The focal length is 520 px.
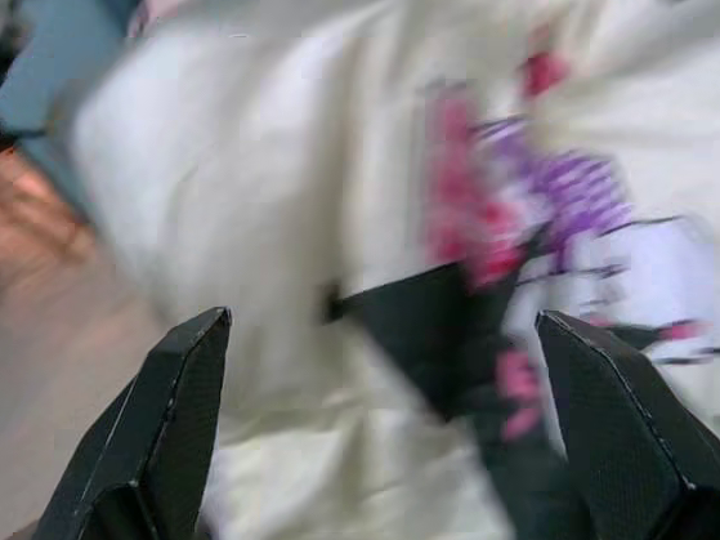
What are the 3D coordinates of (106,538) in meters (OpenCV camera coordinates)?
(-0.032, 0.034, 0.066)

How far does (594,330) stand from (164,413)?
3.08 inches

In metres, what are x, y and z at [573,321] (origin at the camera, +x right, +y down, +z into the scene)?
(0.043, 0.010, 0.107)

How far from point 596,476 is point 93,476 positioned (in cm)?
7.9

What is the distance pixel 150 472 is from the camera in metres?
0.070

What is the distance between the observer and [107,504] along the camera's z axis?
6.6 cm

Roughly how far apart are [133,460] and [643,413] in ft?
0.234

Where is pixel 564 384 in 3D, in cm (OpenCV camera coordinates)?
(4.0, 2.2, 10.4)

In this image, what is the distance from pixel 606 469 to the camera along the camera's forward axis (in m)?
0.088

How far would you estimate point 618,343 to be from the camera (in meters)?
0.095

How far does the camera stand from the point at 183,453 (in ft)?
0.262

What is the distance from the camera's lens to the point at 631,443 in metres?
0.080

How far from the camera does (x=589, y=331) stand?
0.100 meters

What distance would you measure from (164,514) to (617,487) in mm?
69

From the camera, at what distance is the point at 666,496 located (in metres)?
0.073

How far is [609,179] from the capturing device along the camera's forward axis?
229 millimetres
